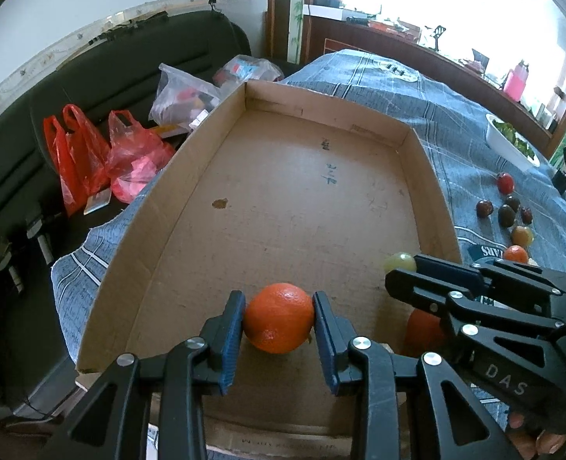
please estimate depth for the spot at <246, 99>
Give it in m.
0.250 m
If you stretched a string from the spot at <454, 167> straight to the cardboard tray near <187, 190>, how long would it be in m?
0.325 m
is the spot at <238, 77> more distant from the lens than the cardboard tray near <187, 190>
Yep
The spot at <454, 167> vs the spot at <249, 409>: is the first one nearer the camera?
Nope
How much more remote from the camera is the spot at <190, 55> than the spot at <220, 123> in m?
0.575 m
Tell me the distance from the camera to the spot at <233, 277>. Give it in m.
0.144 m
